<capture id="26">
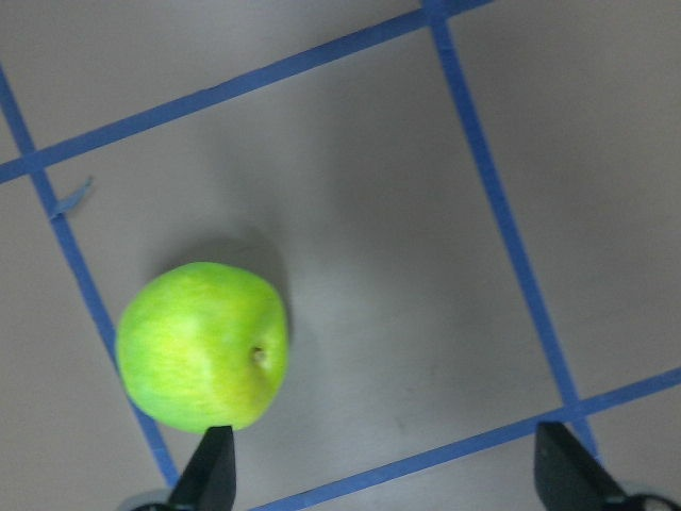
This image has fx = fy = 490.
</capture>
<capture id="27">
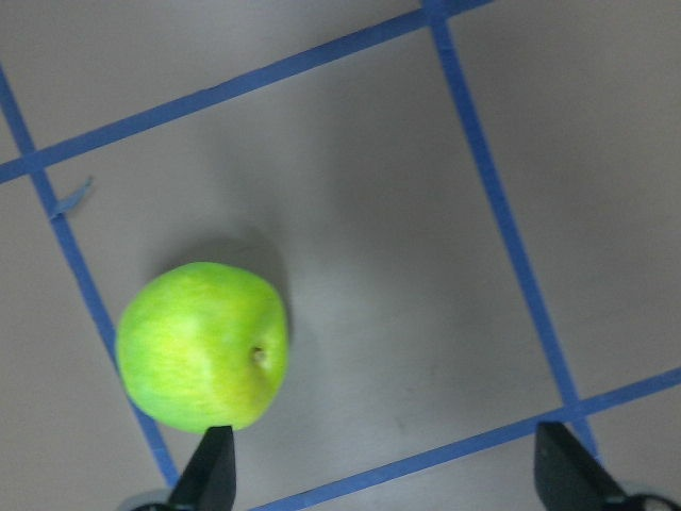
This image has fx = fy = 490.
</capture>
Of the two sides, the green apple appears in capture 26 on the left.
